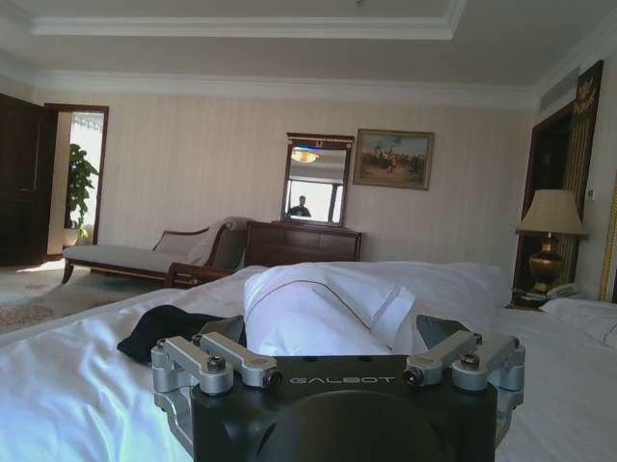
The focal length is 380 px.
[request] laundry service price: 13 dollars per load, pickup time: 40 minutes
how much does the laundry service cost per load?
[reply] it costs 13 dollars per load.
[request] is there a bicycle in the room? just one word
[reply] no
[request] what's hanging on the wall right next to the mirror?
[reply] a framed painting is hanging next to the mirror.
[request] Is the point at (579,48) or is the spot located at (159,330) the farther one from the camera?
[reply] The point at (579,48).
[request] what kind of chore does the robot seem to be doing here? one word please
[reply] tidying
